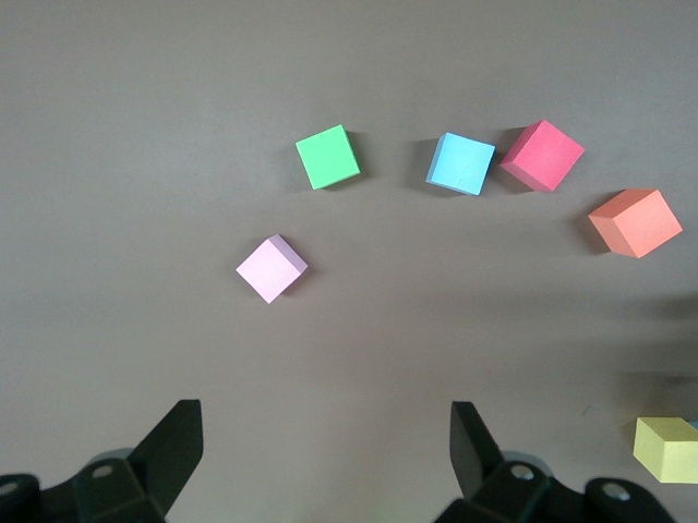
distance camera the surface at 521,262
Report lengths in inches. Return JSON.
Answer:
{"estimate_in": 22.8}
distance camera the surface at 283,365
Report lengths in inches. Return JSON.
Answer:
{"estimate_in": 24.6}
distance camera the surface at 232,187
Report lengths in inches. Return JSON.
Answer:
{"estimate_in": 22.9}
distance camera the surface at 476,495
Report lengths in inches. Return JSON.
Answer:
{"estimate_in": 3.7}
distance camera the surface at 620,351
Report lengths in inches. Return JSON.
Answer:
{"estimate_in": 23.4}
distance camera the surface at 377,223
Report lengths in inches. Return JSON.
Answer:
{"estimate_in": 22.9}
